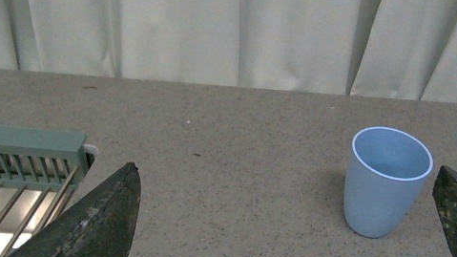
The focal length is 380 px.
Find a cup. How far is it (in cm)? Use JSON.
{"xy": [386, 182], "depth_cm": 35.2}
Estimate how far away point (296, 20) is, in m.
0.597
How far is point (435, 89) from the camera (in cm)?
65.1
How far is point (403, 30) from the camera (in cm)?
59.2
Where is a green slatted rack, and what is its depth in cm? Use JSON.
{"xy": [12, 158], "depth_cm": 50.3}
